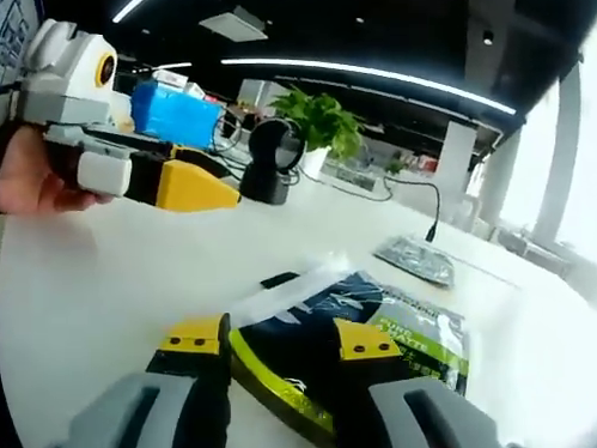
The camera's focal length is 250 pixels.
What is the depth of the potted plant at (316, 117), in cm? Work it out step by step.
Physical size ~ 25.8 cm
Edges: (304, 92), (335, 157)
Size in the image = sqrt((335 - 304)**2 + (157 - 92)**2) = 72 px
Distance = focal length * physical size / size in the image = 250 * 25.8 / 72 = 89.6 cm
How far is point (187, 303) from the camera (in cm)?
13.1
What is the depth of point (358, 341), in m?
0.082
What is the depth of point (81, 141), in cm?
10.5
